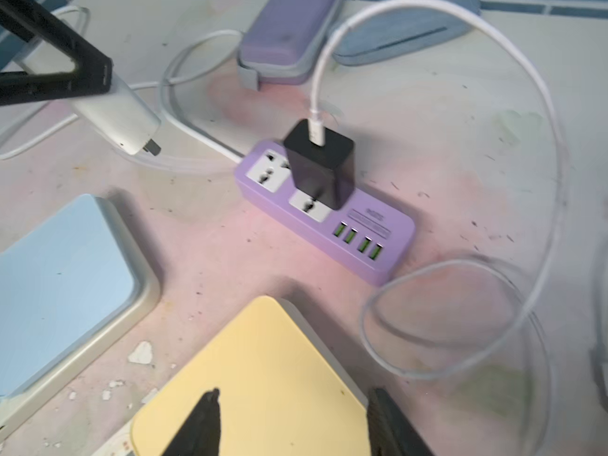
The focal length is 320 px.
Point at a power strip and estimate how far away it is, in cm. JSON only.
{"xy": [364, 234], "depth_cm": 23.9}
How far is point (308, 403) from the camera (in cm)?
19.4
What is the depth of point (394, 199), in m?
0.282
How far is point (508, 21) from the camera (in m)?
0.354
